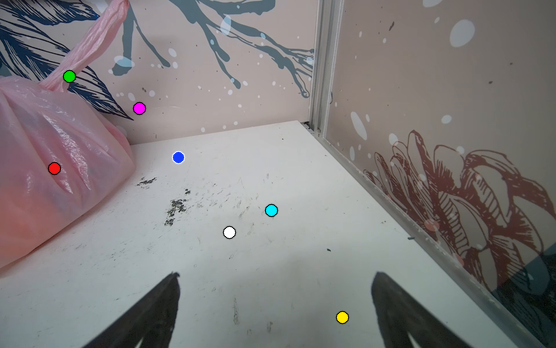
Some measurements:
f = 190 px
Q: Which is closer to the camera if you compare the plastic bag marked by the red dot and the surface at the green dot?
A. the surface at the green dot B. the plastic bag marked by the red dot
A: B.
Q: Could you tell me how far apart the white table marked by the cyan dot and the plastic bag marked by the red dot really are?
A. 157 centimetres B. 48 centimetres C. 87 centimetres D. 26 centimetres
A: D.
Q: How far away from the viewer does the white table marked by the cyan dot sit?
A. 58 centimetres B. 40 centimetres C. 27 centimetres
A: C.
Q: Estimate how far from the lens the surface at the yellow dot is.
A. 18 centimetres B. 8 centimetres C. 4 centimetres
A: A.
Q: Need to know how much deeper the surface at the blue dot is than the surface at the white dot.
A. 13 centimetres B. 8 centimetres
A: A.
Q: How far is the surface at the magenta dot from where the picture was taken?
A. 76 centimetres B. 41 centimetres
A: B.
